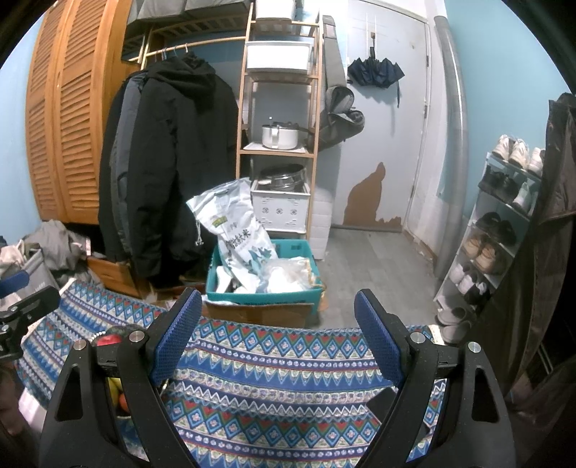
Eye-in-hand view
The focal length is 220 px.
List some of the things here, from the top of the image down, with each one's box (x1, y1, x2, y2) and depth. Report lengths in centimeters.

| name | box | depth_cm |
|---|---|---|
| white storage box | [247, 41, 312, 73] | 57.5 |
| black umbrella | [348, 46, 405, 107] | 106.5 |
| black hooded jacket | [127, 53, 238, 278] | 61.9 |
| white cooking pot | [262, 122, 298, 150] | 78.2 |
| white plastic rice bag | [187, 178, 278, 293] | 67.6 |
| white storage box | [251, 181, 310, 234] | 84.6 |
| teal plastic bin | [206, 239, 323, 322] | 85.6 |
| shoe | [449, 264, 472, 286] | 86.5 |

